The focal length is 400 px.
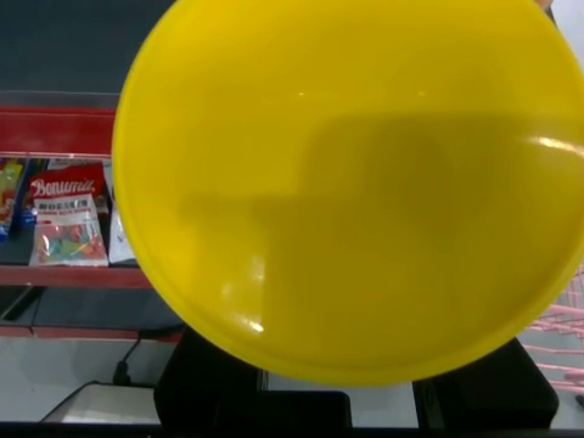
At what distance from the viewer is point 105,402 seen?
870 millimetres

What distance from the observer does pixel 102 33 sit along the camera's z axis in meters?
0.303

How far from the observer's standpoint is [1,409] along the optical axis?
1050 mm

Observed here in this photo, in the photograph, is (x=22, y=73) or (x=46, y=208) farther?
(x=46, y=208)

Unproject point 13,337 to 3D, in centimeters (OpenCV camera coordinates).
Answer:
(-75.4, 32.3, 109.9)

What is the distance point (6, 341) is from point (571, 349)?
1.499m

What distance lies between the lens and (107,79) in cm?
27.9

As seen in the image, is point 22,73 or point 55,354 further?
point 55,354

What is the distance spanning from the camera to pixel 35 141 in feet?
0.945

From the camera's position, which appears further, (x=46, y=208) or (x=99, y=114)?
(x=46, y=208)

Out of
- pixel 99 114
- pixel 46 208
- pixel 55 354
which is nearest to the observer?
pixel 99 114

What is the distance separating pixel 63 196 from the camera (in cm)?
67.2

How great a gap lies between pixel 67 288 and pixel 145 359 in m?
0.278

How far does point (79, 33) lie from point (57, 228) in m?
0.457

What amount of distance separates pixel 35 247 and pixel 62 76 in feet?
1.618

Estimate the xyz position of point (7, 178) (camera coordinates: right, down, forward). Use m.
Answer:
(-0.484, -0.070, 0.690)

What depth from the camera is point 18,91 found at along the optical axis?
273 millimetres

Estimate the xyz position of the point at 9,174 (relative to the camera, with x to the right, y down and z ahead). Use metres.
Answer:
(-0.484, -0.076, 0.693)

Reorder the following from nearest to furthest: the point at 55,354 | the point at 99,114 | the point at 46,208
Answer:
the point at 99,114
the point at 46,208
the point at 55,354

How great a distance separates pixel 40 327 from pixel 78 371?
151mm

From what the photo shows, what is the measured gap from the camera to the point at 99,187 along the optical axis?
0.675 meters

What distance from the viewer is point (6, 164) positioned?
0.703 meters
